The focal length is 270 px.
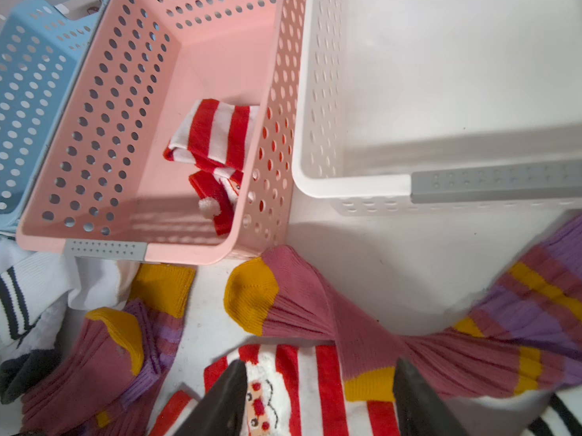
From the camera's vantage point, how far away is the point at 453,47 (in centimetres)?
22.2

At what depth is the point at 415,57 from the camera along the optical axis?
23.4 cm

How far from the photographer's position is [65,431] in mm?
243

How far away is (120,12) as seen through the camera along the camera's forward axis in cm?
30.8

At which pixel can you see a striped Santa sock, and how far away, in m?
(307,397), 0.175 m

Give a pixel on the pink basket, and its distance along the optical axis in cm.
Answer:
(204,49), 35.4 cm

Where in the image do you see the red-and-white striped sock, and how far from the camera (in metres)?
(216, 135), 0.234 metres

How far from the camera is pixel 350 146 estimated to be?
0.234m

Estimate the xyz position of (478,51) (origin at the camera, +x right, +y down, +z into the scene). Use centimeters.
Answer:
(16.0, -13.3, 21.3)

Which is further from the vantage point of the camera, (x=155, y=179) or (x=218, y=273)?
(x=155, y=179)

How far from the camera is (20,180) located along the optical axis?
40.2 centimetres

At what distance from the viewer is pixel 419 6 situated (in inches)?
9.70

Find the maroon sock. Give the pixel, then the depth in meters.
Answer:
(307, 315), 0.198 meters

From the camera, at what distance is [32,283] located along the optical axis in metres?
0.312

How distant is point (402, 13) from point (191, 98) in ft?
0.814

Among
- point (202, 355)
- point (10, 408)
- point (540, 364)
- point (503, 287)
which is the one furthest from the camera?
point (10, 408)

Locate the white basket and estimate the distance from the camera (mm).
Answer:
(347, 180), 138 mm

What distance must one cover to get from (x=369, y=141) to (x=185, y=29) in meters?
0.287

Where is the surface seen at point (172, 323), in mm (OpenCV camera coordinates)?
(-104, 88, 247)

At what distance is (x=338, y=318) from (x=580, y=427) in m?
0.143

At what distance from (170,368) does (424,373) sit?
8.34 inches

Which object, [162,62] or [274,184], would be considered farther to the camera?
[162,62]
